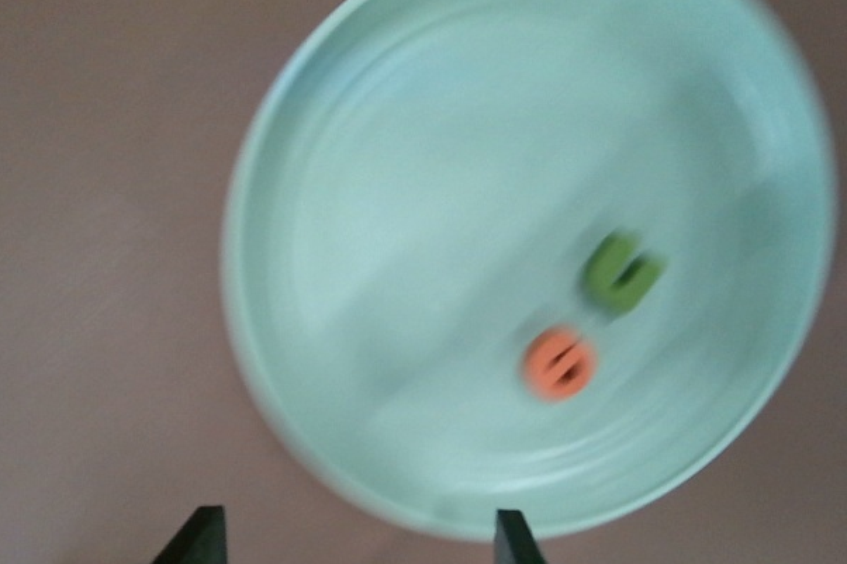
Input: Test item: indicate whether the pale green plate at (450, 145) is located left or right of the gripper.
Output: The side of the gripper that the pale green plate at (450, 145) is on is the right.
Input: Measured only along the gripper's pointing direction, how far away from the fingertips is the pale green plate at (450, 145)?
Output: The forward distance from the fingertips along the tool axis to the pale green plate at (450, 145) is 0.035 m.
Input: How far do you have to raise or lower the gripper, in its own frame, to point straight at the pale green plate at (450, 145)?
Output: The gripper's vertical error to the pale green plate at (450, 145), expressed in its own frame, is 0.120 m up.
